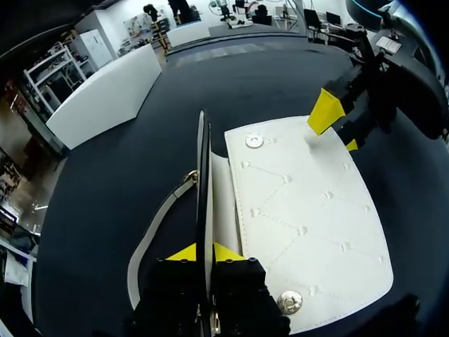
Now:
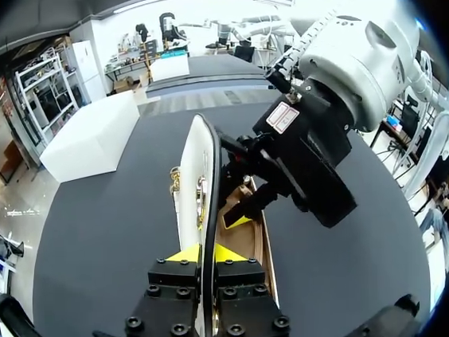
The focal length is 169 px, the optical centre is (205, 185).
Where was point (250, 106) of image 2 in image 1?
[285, 50]
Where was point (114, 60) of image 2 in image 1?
[127, 44]
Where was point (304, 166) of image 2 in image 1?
moved
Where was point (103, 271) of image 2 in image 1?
[111, 243]
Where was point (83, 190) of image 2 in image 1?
[96, 147]
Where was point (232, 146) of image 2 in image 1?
moved
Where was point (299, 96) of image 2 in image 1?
moved
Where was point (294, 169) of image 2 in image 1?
moved
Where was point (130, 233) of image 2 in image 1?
[152, 184]
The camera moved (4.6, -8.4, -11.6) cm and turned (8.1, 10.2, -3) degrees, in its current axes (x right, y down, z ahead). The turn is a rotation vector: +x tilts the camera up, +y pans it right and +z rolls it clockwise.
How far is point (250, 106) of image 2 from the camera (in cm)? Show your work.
In image 1: (285, 50)
Lens distortion: too large to triangulate
Depth ≈ 70.3 cm
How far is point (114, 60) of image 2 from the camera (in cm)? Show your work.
In image 1: (127, 44)
Lens distortion: too large to triangulate
Depth ≈ 354.9 cm
